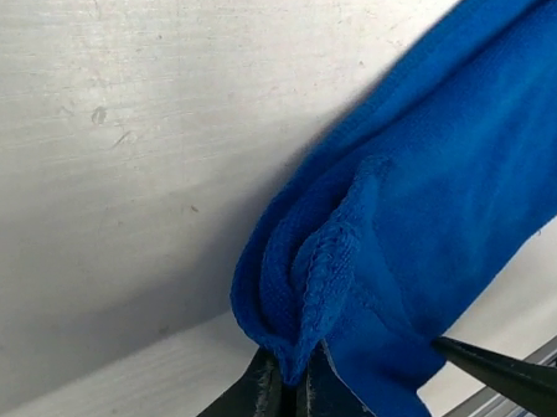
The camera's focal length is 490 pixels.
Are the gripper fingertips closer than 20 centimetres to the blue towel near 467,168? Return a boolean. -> true
